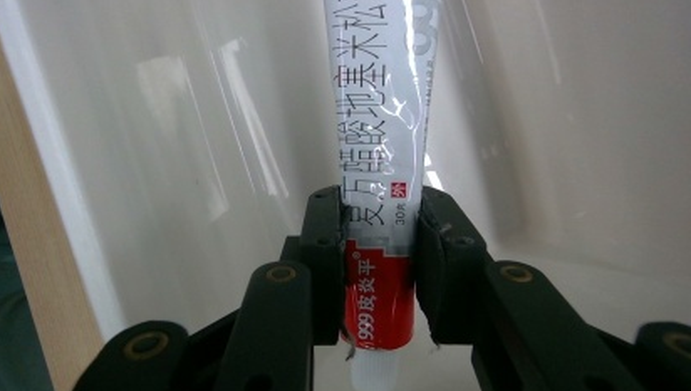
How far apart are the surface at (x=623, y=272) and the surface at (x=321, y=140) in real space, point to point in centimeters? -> 19.4 cm.
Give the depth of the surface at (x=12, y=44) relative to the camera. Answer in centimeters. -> 20.9 cm.
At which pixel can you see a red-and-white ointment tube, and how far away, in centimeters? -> (x=383, y=123), 8.4 cm
